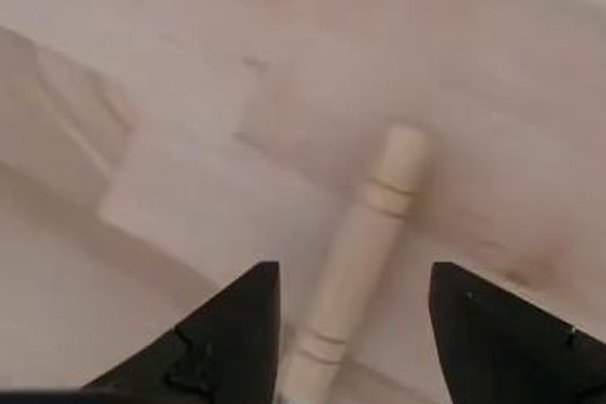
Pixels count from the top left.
Question: Width of the pale turned-wood tool handle greater than 30 mm? Write 1 for yes and 0 for no.
Answer: 0

Question: Quick question, how long is the pale turned-wood tool handle (mm)?
Answer: 94

